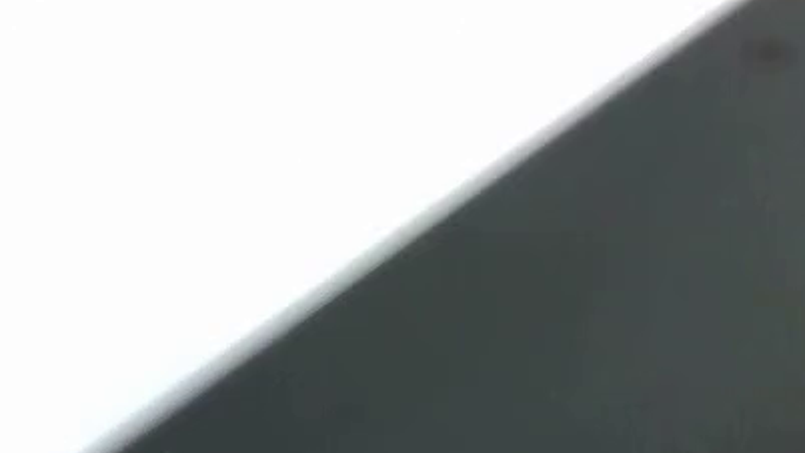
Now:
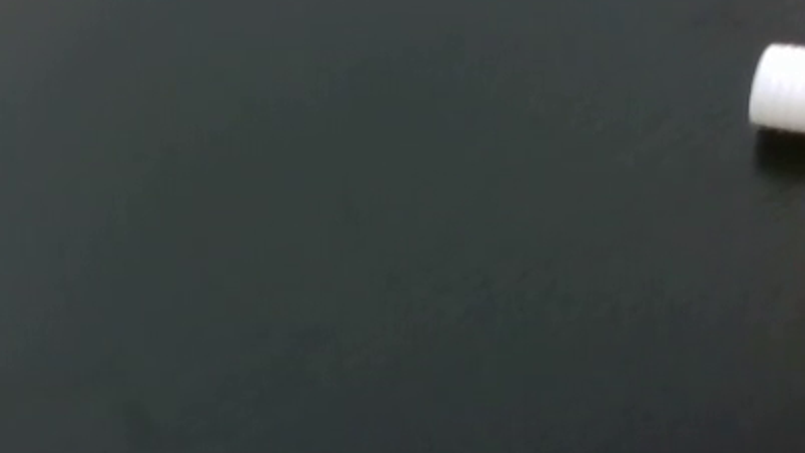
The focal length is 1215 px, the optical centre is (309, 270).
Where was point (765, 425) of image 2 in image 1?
out of view
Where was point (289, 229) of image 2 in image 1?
out of view
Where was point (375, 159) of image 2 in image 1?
out of view
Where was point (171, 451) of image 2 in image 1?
out of view
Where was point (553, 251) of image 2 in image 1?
out of view
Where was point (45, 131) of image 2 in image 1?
out of view
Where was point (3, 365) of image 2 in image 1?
out of view
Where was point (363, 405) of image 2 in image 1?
out of view
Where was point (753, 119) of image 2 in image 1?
out of view
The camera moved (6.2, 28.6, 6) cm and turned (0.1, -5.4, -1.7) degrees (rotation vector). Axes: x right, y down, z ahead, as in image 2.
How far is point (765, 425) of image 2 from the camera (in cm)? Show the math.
Same point in image 1: out of view, so can't triangulate
Estimated depth ~ 26.6 cm
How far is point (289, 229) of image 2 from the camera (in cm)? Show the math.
Same point in image 1: out of view, so can't triangulate
Estimated depth ~ 34.8 cm
